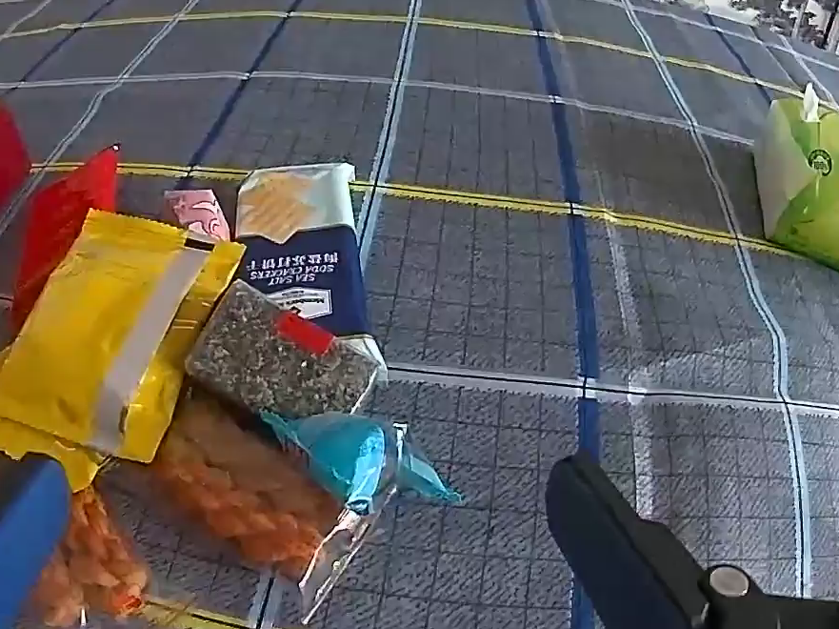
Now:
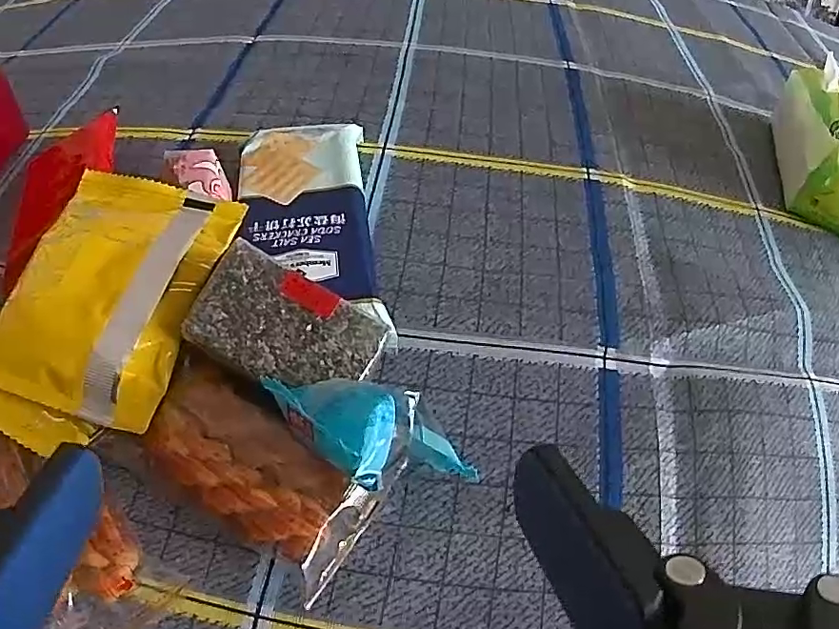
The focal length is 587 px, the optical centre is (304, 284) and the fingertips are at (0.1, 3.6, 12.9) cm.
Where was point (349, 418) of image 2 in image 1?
[342, 448]
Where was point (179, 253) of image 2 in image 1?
[182, 291]
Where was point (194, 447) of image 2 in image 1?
[198, 474]
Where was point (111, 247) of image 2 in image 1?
[117, 285]
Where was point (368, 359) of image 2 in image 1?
[359, 393]
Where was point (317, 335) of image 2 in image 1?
[312, 371]
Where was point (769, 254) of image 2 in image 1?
[747, 283]
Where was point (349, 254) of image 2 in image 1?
[342, 292]
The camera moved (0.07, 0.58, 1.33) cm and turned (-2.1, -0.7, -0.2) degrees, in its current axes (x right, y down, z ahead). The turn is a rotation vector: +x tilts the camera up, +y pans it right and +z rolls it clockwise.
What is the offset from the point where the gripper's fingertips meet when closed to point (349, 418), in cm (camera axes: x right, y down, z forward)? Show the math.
In image 1: (342, 448)
Lens distortion: small
With the camera's turn undone = (342, 448) rotated by (2.1, 0.7, 0.2) degrees = (348, 425)
Disparity in y = 425 - 418 = 7 px, too small to triangulate
Estimated depth ≈ 14.5 cm
Right of the camera = (x - centre x) * depth / focal length = (349 - 304) * 14.5 / 587 = 1.1 cm
Down from the camera = (y - centre y) * depth / focal length = (418 - 284) * 14.5 / 587 = 3.3 cm
Offset = (right, down, depth) - fingertips = (1.1, 3.3, 14.5) - (0.1, 3.6, 12.9) = (1.0, -0.3, 1.6) cm
Would closing now pinch that exact spot? no
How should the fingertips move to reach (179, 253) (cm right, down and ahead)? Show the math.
In image 1: (182, 291)
Lens distortion: too large to triangulate
Estimated depth ≈ 20.3 cm
Right of the camera = (x - centre x) * depth / focal length = (179 - 304) * 20.3 / 587 = -4.3 cm
Down from the camera = (y - centre y) * depth / focal length = (253 - 284) * 20.3 / 587 = -1.1 cm
Offset = (right, down, depth) - fingertips = (-4.3, -1.1, 20.3) - (0.1, 3.6, 12.9) = (-4.4, -4.7, 7.4) cm
Would closing now pinch that exact spot? no
